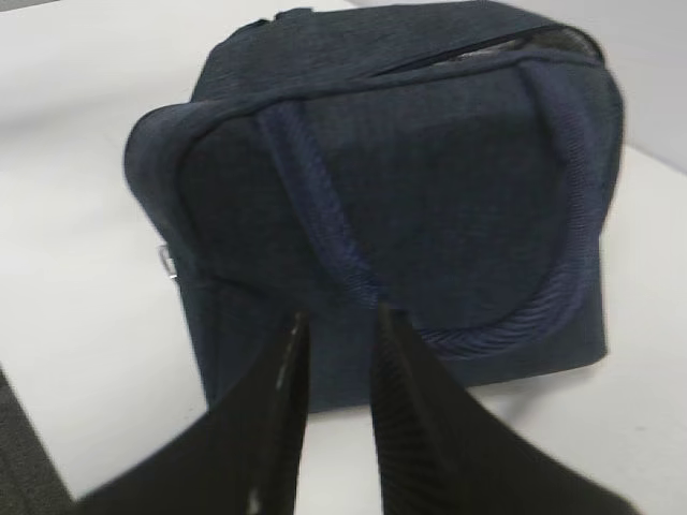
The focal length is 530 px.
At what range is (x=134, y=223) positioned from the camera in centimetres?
42.6

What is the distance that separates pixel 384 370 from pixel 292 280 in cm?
11.4

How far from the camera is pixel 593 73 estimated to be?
0.22 m

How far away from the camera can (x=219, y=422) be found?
7.6 centimetres

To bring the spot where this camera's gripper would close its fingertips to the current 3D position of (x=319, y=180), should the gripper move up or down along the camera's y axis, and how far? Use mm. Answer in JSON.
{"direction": "up", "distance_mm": 44}

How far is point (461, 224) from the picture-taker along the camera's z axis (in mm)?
216

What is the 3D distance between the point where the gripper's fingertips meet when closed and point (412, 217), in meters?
0.10

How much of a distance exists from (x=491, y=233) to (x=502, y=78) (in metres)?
0.06

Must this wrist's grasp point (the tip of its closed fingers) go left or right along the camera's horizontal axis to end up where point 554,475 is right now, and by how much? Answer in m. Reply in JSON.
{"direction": "right", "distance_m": 0.026}

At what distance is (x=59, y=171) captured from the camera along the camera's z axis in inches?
18.50

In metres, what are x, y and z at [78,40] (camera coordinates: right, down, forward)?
(-0.335, -0.249, 0.667)

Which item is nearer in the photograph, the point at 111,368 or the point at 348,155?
the point at 348,155

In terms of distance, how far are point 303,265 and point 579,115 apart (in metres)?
0.12

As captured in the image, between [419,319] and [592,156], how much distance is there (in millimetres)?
99

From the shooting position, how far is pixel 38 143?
0.50 m

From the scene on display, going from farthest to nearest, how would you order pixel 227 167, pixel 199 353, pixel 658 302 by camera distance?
pixel 658 302
pixel 199 353
pixel 227 167

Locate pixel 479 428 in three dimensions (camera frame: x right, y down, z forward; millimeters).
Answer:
(19, 27, 75)

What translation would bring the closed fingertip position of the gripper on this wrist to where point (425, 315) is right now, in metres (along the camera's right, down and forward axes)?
(0.037, 0.010, 0.118)

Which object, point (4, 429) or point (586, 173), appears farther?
point (4, 429)

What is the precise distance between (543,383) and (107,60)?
58.7 cm

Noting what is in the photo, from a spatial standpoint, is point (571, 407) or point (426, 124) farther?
point (571, 407)

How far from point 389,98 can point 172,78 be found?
483mm

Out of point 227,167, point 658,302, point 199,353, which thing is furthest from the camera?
point 658,302

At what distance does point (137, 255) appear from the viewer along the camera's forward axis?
1.314 ft

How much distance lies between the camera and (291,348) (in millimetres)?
98

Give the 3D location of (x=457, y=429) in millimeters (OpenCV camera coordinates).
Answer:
(16, 27, 75)

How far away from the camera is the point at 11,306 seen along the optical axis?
0.36 metres
